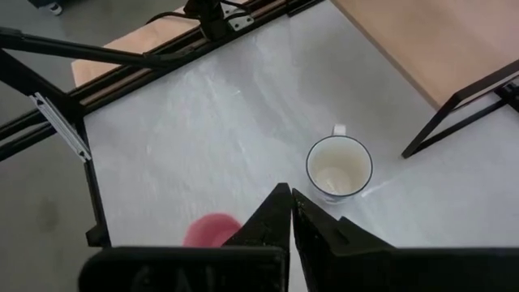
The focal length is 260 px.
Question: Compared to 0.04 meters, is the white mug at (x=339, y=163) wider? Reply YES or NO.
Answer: YES.

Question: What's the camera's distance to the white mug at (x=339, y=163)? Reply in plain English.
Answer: The camera is 0.347 meters from the white mug at (x=339, y=163).

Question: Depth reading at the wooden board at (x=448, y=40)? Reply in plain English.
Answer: Close to 0.339 meters.

